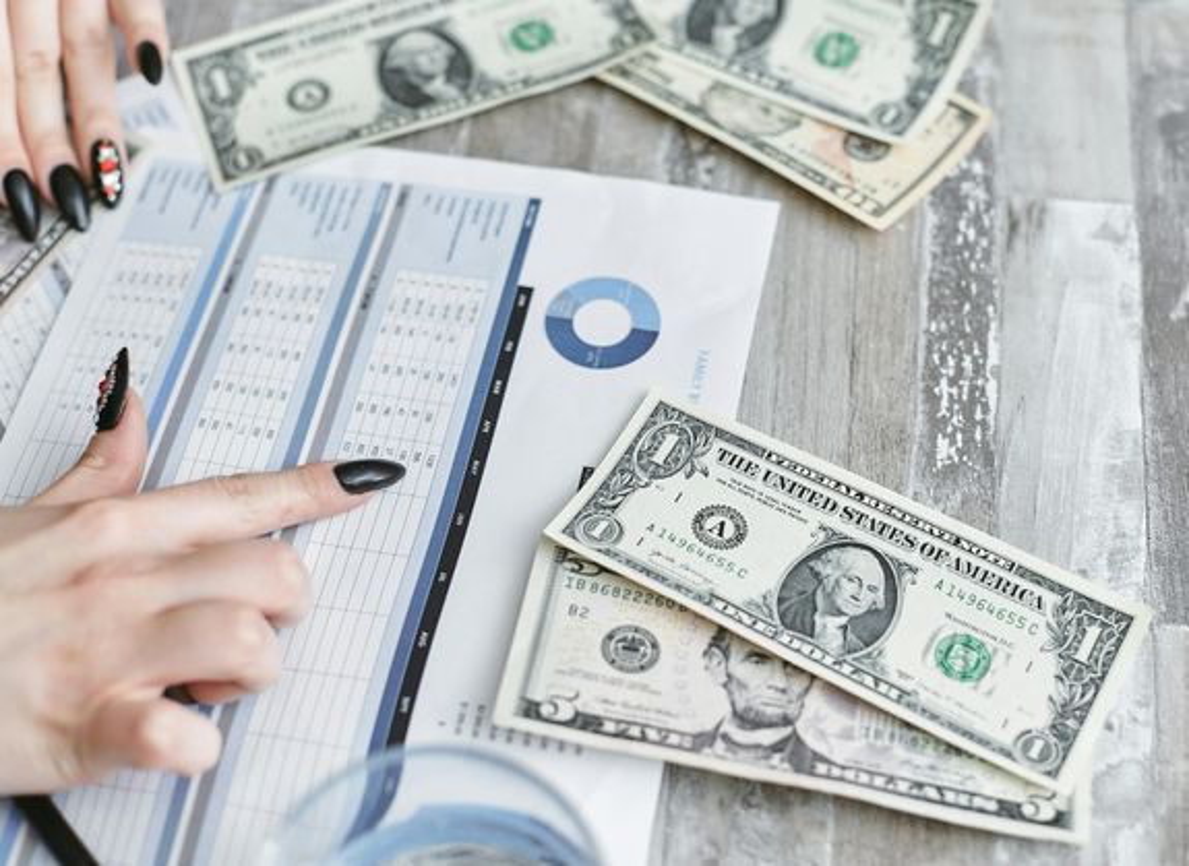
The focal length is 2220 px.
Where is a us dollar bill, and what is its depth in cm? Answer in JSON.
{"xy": [861, 588], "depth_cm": 59.4}
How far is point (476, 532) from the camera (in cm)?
61.2
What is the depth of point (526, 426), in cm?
63.2
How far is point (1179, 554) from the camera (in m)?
0.608
